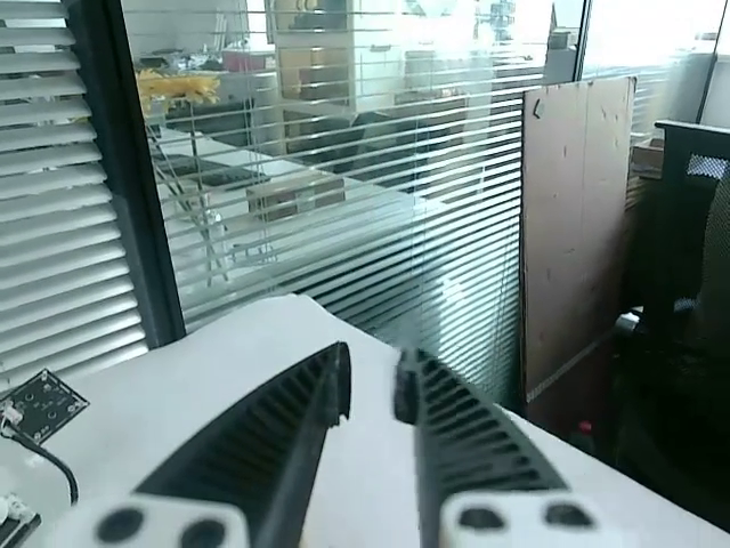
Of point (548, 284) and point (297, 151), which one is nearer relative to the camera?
point (297, 151)

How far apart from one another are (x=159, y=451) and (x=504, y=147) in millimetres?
837

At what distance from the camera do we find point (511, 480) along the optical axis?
8.4cm

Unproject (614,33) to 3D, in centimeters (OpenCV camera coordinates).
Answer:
(58.2, -52.6, 118.2)

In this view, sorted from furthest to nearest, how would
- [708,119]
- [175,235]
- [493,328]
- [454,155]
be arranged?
[708,119]
[493,328]
[454,155]
[175,235]

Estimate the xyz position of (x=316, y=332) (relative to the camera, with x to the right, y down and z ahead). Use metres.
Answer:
(-0.051, 0.083, 0.634)

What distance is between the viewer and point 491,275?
1103 millimetres

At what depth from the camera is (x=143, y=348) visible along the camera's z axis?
2.099 ft

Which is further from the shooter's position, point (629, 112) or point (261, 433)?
point (629, 112)

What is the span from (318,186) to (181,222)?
213 mm

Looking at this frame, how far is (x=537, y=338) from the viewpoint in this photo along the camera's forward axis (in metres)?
1.19

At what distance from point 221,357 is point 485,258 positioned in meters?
0.65

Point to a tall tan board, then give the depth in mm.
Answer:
(576, 228), 1197 mm

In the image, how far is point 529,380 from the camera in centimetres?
120.9

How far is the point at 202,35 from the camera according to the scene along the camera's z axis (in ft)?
1.98

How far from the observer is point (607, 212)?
128.7 centimetres

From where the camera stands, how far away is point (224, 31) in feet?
2.02

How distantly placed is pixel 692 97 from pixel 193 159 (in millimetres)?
1598
